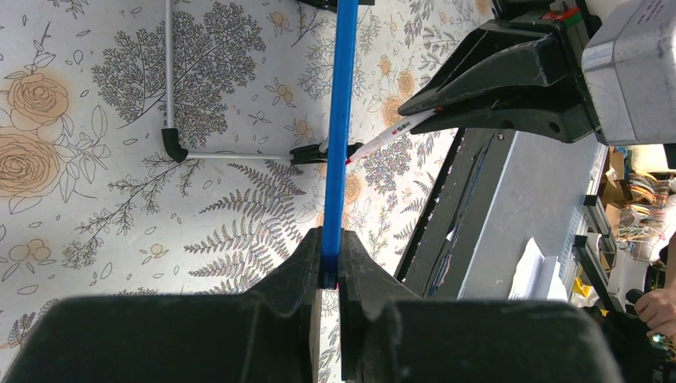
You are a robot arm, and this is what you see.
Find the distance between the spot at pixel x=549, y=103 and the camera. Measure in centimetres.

The depth of the spot at pixel x=549, y=103 is 17.9 centimetres.

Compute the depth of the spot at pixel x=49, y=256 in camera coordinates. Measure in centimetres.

The spot at pixel x=49, y=256 has a depth from the camera of 20.7 centimetres.

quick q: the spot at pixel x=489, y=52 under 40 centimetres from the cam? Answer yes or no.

yes

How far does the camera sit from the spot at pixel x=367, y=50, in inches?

From where the picture was taken, the spot at pixel x=367, y=50 is about 14.3 inches away.

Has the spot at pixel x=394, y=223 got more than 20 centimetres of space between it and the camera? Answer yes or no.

yes

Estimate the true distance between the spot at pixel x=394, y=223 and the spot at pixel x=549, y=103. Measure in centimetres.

The estimated distance from the spot at pixel x=549, y=103 to the spot at pixel x=394, y=223 is 24.2 centimetres.

